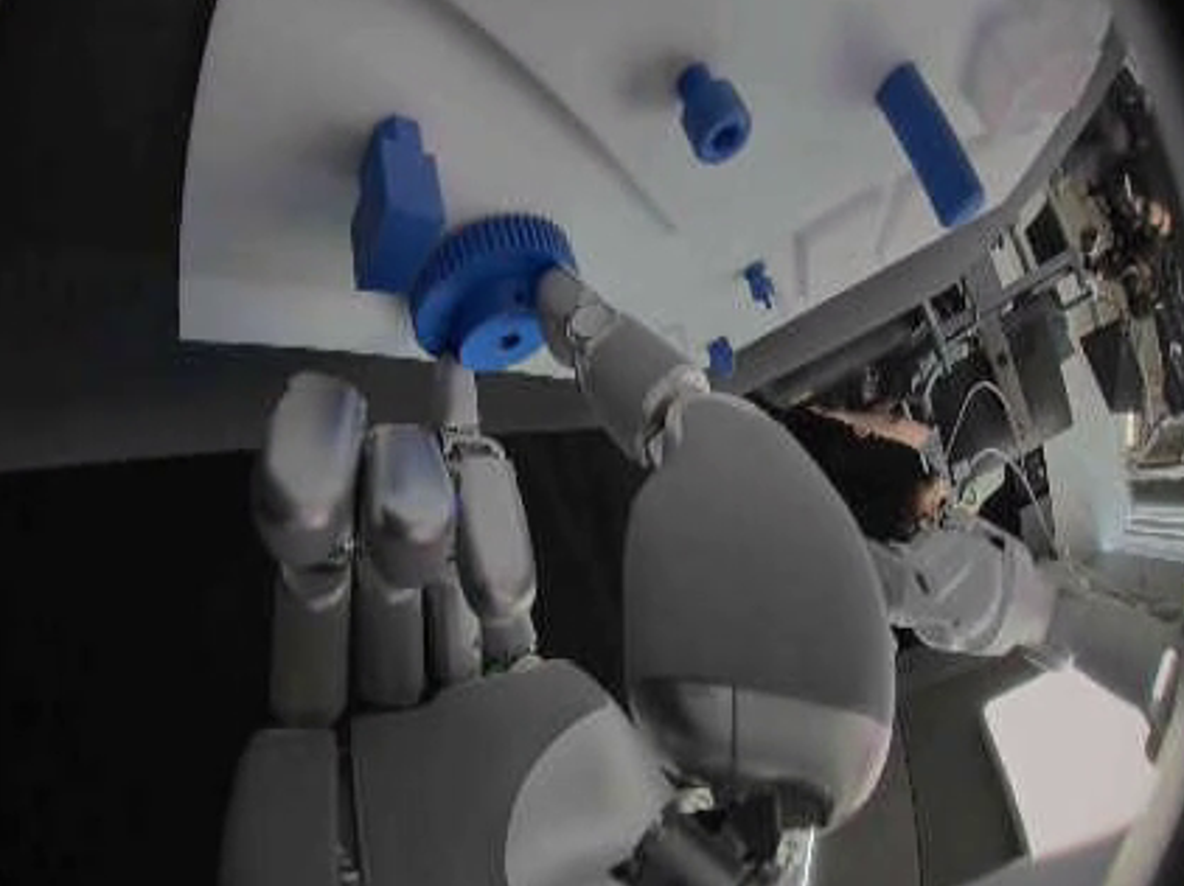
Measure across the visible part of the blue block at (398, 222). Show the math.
True size ≈ 3.0 cm
Edge pixels: (388, 292), (414, 125)
Size in the image = √((414 − 388)² + (292 − 125)²) = 169 px
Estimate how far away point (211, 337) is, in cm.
9.8
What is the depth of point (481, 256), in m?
0.105
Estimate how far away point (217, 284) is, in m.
0.082
